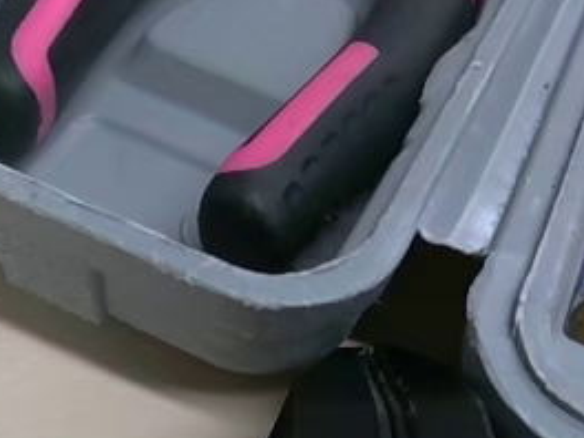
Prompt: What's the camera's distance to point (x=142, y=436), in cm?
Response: around 9.6cm

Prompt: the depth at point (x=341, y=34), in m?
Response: around 0.131m

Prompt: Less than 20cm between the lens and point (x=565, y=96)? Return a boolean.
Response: true

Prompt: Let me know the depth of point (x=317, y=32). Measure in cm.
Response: around 13.1cm

